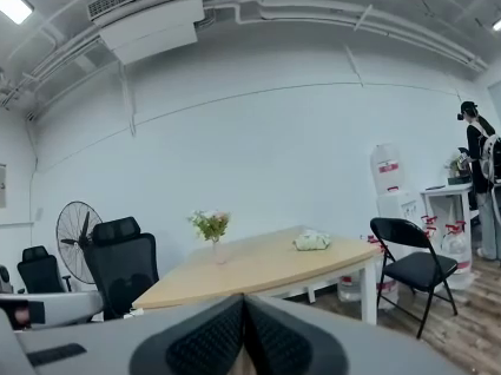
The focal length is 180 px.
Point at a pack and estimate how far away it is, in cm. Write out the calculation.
Location: (310, 242)
Edge pixels: (295, 240), (331, 240)
Size in the image = 331 - 295 = 36 px
True size ≈ 17.1 cm
Depth = focal length × true size / size in the image = 180 × 17.1 / 36 = 85.5 cm
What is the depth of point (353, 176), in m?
1.587
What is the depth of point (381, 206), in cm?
152.6
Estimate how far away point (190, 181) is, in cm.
155.7
